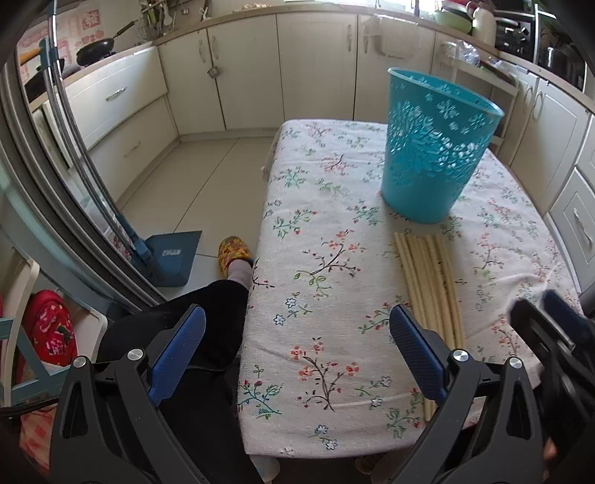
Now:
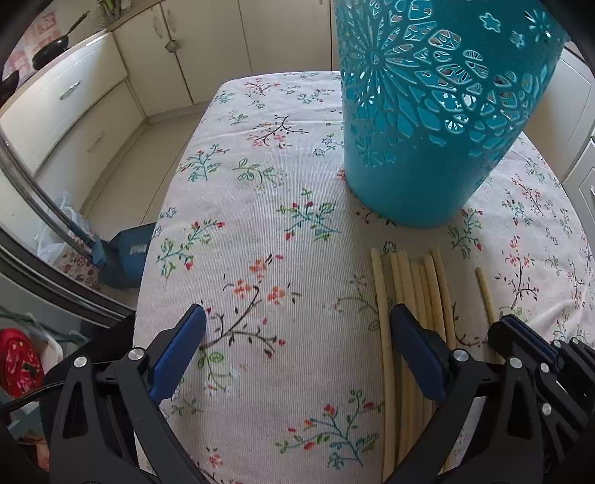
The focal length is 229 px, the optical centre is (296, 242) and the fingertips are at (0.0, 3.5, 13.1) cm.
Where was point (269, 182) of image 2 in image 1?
[339, 194]
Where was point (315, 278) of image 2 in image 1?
[372, 242]
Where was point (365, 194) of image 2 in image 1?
[394, 204]
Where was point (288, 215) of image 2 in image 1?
[353, 211]
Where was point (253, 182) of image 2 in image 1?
[330, 192]
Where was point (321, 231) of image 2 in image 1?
[372, 220]
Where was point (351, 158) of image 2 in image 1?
[387, 183]
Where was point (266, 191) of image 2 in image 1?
[339, 198]
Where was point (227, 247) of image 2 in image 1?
[321, 224]
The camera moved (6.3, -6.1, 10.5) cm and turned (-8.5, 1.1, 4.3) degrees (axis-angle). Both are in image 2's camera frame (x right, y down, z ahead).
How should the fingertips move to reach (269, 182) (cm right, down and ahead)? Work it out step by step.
In image 1: (339, 194)
Lens distortion: small
With the camera's turn undone = (339, 194) rotated by (8.5, -1.1, -4.3) degrees = (331, 154)
Disparity in x = 331 - 269 = 62 px
Pixels from centre = 331 - 296 = 35 px
Depth = (focal length × move right - pixels from centre × move ahead) / disparity = (229 × 6.3 - 35 × 10.5) / 62 = (1442.7 - 367.5) / 62 = 1075.2 / 62 = 17.3 cm
Right of the camera = (x - centre x) × depth / focal length = (269 - 296) × 17.3 / 229 = -2.0 cm
Down from the camera = (y - centre y) × depth / focal length = (182 - 242) × 17.3 / 229 = -4.5 cm
From the fingertips = (right, down, depth) - fingertips = (-2.0, -4.5, 17.3) - (0.0, 3.5, 13.1) = (-2.0, -8.0, 4.2) cm
Would closing now pinch that exact spot? no
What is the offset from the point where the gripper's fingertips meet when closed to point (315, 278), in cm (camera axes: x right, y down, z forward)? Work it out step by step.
In image 1: (372, 242)
Lens distortion: small
With the camera's turn undone = (372, 242) rotated by (8.5, -1.1, -4.3) degrees = (367, 202)
Disparity in y = 202 - 278 = -76 px
Pixels from centre = 202 - 242 = -40 px
Depth = (focal length × move down - pixels from centre × move ahead) / disparity = (229 × (-6.1) - (-40) × 10.5) / (-76) = (-1396.9 - (-420)) / (-76) = -976.9 / (-76) = 12.9 cm
Right of the camera = (x - centre x) × depth / focal length = (315 - 296) × 12.9 / 229 = 1.1 cm
Down from the camera = (y - centre y) × depth / focal length = (278 - 242) × 12.9 / 229 = 2.0 cm
From the fingertips = (right, down, depth) - fingertips = (1.1, 2.0, 12.9) - (0.0, 3.5, 13.1) = (1.1, -1.5, -0.2) cm
Would closing now pinch that exact spot? maybe
